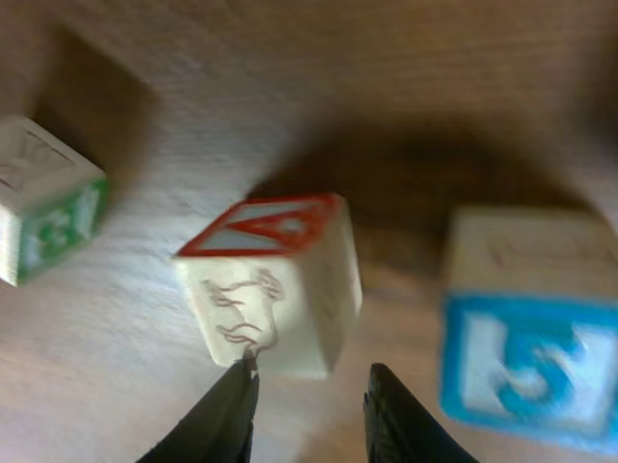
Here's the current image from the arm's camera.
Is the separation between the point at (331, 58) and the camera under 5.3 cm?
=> No
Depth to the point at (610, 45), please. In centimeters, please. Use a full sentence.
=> Along the camera's viewing axis, the point at (610, 45) is 6.9 cm out.
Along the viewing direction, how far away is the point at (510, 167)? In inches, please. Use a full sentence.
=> The camera is separated from the point at (510, 167) by 3.3 in.
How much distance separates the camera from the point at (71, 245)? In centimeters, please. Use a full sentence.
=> From the viewpoint of this photo, the point at (71, 245) is 12.5 cm away.
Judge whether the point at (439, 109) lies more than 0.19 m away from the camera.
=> No
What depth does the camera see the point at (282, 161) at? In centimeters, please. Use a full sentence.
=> In this image, the depth of the point at (282, 161) is roughly 10.1 cm.
